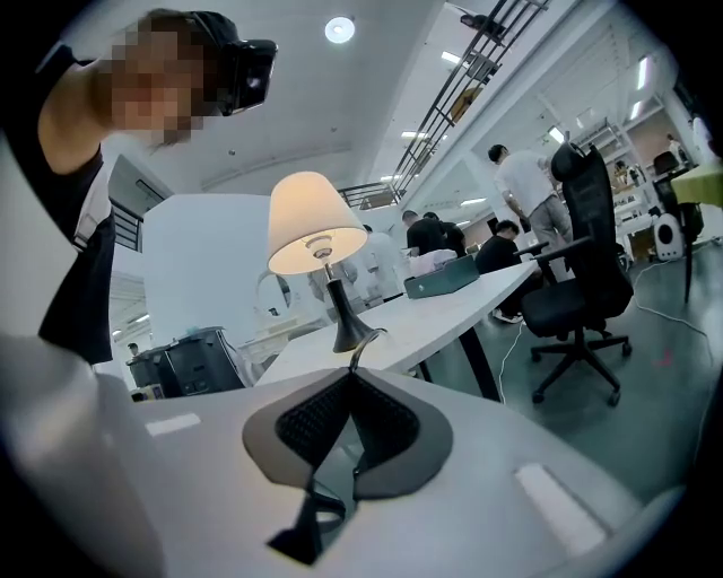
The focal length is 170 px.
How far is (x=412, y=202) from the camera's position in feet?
12.829

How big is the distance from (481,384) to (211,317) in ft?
9.029

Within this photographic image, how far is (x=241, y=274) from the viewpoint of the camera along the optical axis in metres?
2.056

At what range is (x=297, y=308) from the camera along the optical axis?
2158 millimetres

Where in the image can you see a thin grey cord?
[368, 339]

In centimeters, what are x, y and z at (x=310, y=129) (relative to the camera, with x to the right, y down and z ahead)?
(-141.1, -467.7, 398.8)

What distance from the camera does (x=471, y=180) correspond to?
328.4cm

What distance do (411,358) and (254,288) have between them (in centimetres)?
236.9

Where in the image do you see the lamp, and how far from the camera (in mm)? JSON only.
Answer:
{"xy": [319, 242], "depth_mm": 335}

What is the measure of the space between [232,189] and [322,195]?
7.261m

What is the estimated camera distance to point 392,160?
5911 millimetres

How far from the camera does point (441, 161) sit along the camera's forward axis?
260.4 centimetres

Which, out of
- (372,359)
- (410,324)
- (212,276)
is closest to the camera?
(372,359)

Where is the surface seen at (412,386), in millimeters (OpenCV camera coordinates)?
(28, 51, 77)

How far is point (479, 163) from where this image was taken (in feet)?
6.564

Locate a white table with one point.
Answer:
(452, 305)

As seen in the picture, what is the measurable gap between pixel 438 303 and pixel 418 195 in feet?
13.318

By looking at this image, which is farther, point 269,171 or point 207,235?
point 269,171

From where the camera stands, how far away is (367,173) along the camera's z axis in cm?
559.5
